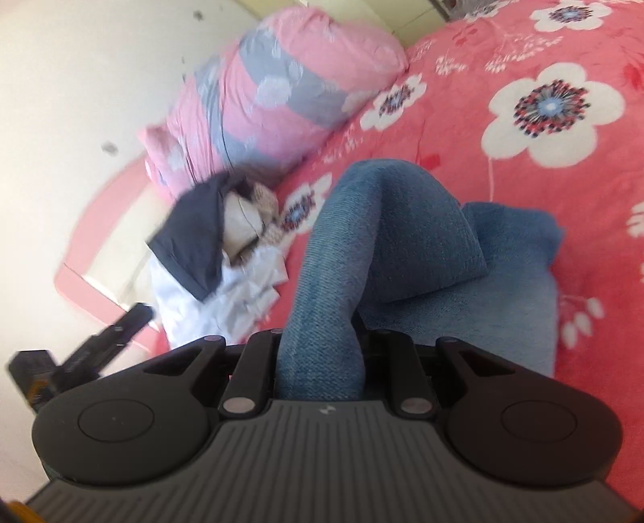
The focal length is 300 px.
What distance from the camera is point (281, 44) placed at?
2.520 feet

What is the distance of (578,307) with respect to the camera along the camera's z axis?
174mm

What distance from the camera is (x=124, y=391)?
52 millimetres

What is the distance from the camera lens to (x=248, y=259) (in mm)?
693

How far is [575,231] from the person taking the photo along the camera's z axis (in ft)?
0.691

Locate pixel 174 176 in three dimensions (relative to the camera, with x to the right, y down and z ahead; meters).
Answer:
(-0.523, -0.245, 0.914)

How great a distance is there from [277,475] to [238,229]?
73.8 cm

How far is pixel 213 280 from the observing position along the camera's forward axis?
2.104ft

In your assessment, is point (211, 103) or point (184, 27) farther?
point (184, 27)

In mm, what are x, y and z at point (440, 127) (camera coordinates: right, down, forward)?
(212, -225, 504)

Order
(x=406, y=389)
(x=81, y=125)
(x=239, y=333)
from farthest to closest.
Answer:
1. (x=81, y=125)
2. (x=239, y=333)
3. (x=406, y=389)

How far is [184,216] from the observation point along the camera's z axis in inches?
28.73

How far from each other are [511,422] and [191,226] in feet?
2.535

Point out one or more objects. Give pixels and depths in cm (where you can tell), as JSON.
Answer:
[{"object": "red floral bedspread", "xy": [543, 161], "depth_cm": 28.5}, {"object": "blue denim garment", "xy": [387, 258]}]

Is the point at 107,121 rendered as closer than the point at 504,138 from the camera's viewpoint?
No

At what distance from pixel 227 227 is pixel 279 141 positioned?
342 mm

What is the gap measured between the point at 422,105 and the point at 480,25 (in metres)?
0.443

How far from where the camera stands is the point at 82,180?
1.005m
